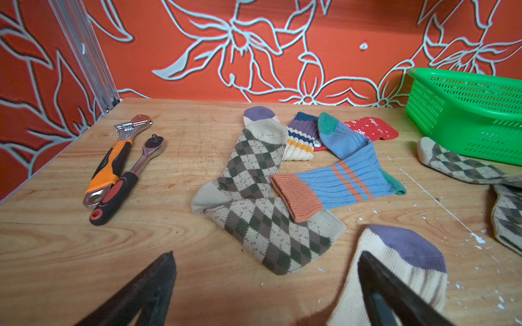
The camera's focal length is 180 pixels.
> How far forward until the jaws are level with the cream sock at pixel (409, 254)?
6 cm.
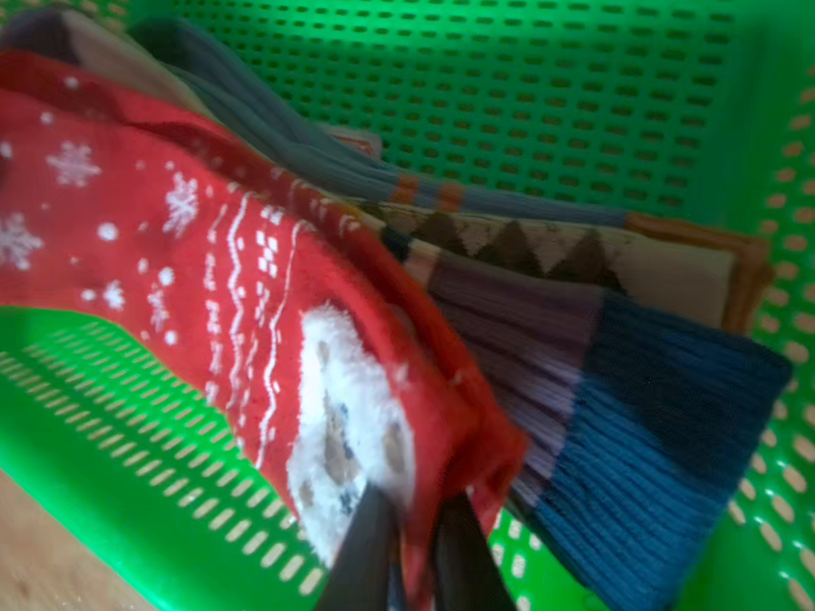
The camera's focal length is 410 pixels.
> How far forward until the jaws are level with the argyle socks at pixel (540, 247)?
6 cm.
